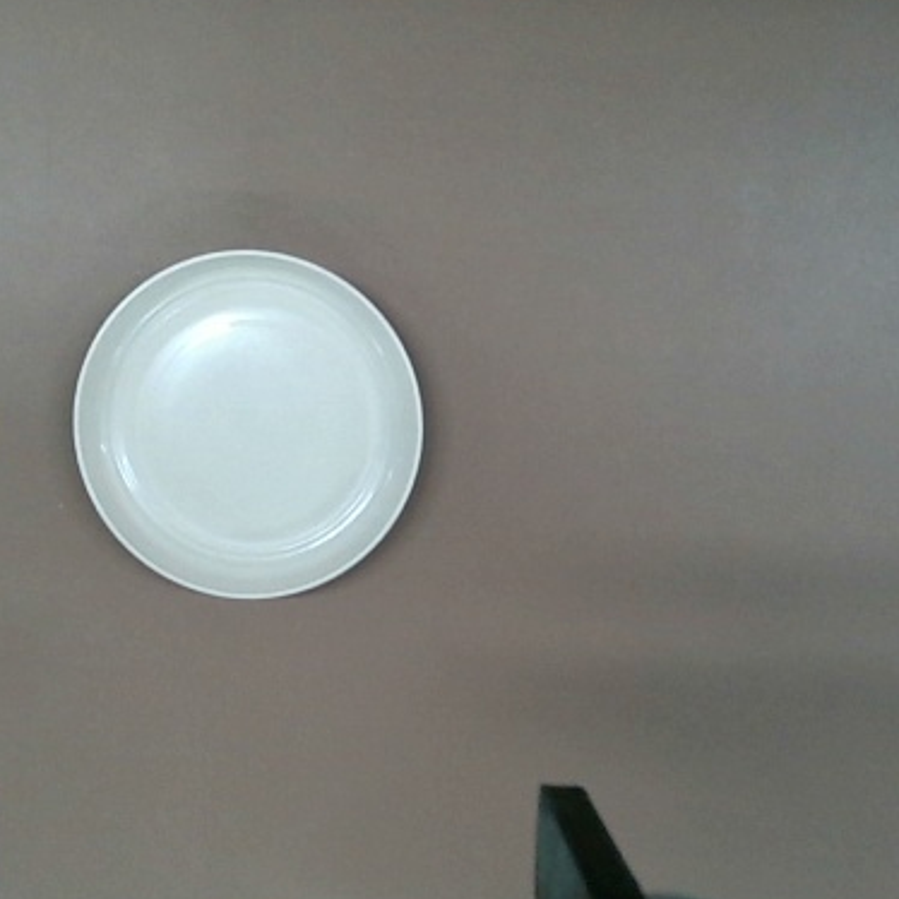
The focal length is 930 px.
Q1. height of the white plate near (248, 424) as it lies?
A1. 2.0 centimeters

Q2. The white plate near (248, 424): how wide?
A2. 19.8 centimeters

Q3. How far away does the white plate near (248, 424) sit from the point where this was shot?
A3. 54.6 centimeters

